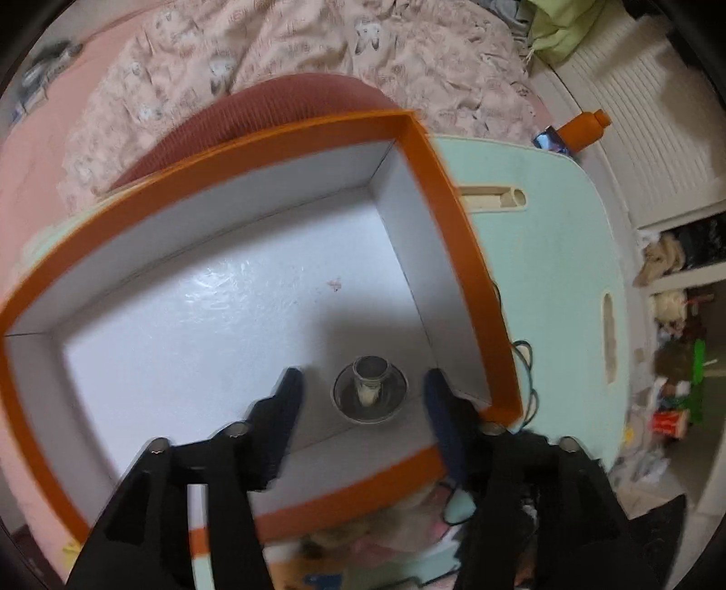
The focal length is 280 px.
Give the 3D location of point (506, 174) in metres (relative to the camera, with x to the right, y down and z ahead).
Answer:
(0.115, -0.102, 0.183)

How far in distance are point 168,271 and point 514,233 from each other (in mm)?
230

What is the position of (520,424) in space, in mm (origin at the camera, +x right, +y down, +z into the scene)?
(121, 92, 172)

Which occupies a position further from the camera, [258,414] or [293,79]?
[293,79]

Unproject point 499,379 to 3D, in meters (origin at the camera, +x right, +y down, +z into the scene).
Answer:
(0.059, 0.032, 0.105)

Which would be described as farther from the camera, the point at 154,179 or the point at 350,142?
the point at 350,142

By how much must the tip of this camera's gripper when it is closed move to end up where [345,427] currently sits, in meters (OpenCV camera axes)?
(-0.008, 0.034, 0.014)

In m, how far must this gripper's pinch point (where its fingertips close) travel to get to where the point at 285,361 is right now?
0.04

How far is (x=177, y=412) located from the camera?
0.12 m

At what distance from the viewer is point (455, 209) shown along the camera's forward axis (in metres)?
0.10

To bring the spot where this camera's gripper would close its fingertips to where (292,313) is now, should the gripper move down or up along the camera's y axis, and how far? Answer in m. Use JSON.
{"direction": "up", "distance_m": 0.029}

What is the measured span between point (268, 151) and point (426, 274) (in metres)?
0.09

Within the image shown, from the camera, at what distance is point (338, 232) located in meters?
0.15

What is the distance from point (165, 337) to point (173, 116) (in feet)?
0.99

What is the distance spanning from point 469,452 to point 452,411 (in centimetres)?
1.8

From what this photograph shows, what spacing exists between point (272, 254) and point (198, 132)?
109 millimetres

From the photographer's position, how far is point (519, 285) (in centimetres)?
17.8

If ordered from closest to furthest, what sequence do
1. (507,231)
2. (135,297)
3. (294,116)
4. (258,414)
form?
1. (258,414)
2. (135,297)
3. (294,116)
4. (507,231)

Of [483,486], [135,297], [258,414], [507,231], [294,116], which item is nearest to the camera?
[483,486]

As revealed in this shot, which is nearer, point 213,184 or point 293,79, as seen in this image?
point 213,184

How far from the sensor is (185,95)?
22.4cm

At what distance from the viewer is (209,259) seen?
134mm

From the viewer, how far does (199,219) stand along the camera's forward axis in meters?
0.11

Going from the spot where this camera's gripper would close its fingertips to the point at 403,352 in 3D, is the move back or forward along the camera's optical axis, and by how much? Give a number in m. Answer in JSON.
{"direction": "forward", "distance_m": 0.023}

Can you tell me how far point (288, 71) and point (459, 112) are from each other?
300 mm

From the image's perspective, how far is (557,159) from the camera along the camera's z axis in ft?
0.66

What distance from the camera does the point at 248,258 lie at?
5.46 inches
